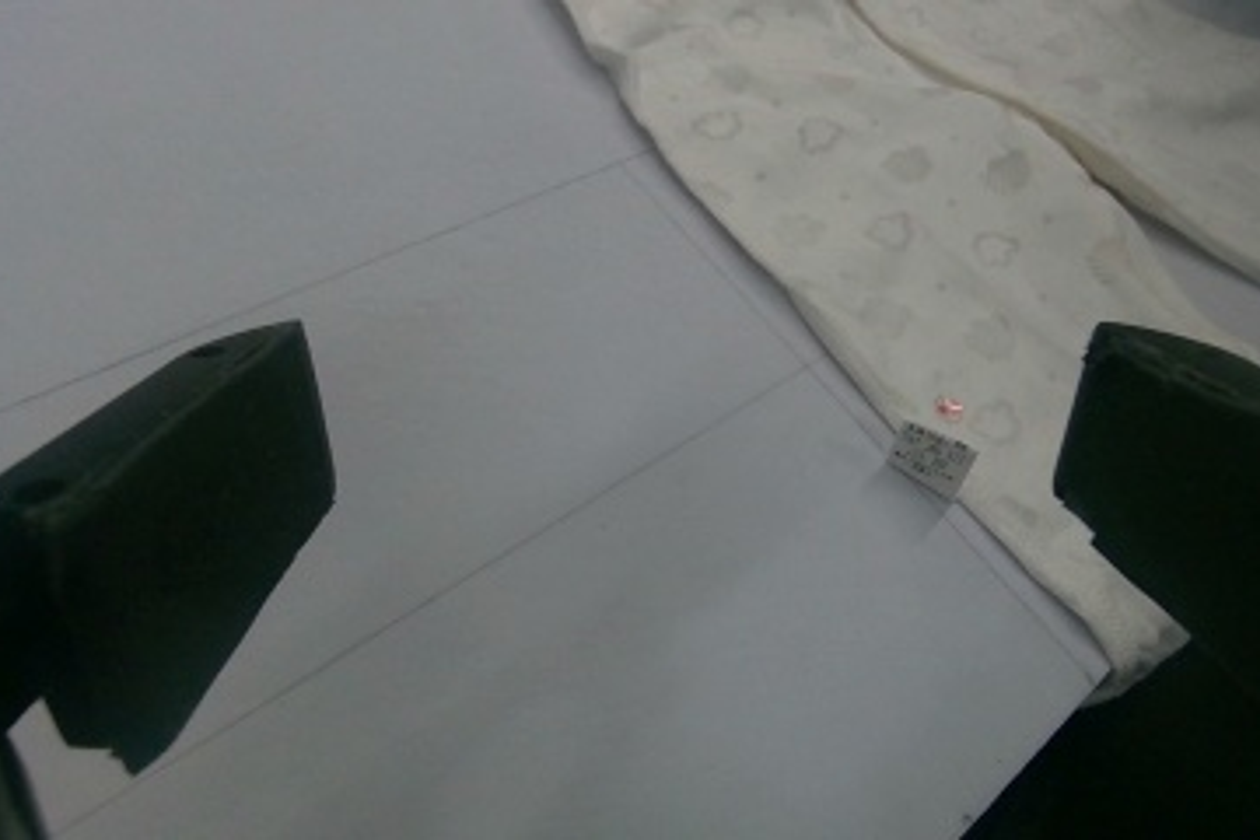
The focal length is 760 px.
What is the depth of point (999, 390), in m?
0.222
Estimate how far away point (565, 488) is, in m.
0.187
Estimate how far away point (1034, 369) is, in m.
0.227
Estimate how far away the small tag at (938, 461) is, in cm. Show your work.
True size: about 1.9 cm
Edge pixels: (897, 436), (963, 476)
Size in the image = sqrt((963 - 897)^2 + (476 - 436)^2) = 77 px
Distance = focal length * true size / size in the image = 760 * 1.9 / 77 = 18.8 cm
